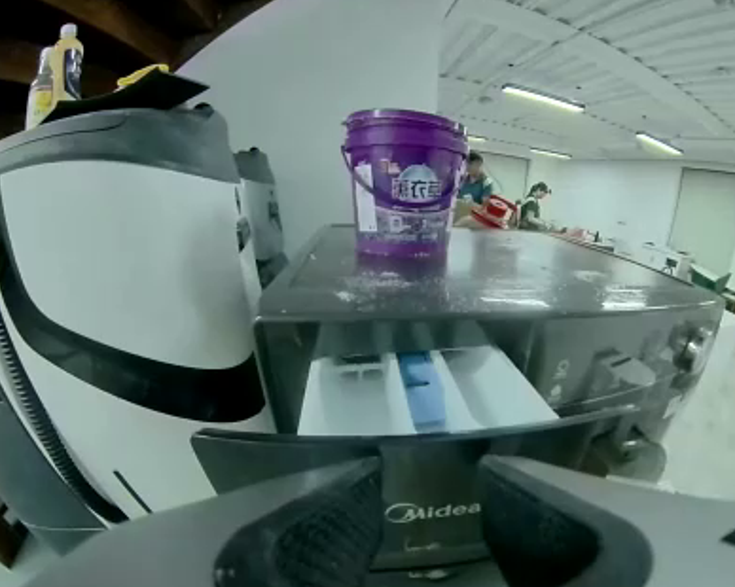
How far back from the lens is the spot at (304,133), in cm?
147.9 cm

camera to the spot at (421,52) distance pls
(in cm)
140.7 cm

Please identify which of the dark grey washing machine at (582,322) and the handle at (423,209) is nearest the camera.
the dark grey washing machine

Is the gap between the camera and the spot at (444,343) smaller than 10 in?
yes

